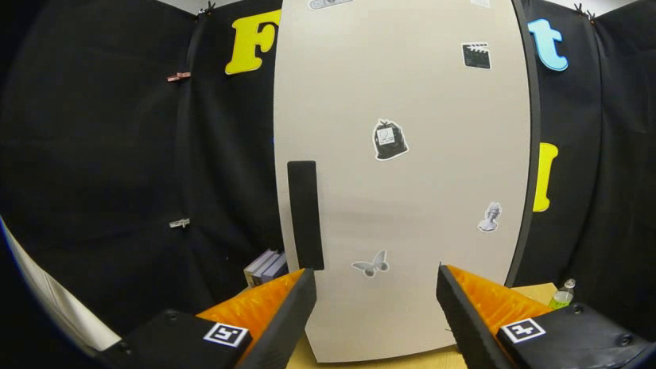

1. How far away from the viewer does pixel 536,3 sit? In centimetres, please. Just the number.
48.2
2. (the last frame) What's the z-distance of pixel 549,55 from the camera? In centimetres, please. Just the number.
53.3
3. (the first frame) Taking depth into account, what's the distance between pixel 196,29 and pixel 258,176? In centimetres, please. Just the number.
91.1
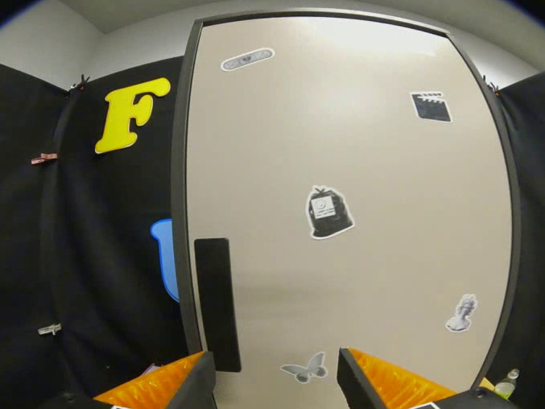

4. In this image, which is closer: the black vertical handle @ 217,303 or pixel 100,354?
black vertical handle @ 217,303
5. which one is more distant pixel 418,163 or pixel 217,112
pixel 217,112
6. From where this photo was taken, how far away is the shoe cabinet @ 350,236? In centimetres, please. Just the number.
22.9
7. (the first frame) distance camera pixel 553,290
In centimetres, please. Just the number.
55.9
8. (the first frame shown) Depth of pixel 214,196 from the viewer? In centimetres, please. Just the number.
100.9
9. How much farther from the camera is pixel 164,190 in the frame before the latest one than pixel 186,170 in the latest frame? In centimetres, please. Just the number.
65.5
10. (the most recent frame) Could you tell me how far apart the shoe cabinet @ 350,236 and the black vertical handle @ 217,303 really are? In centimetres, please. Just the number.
14.9
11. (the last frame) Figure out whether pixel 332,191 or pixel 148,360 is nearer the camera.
pixel 332,191
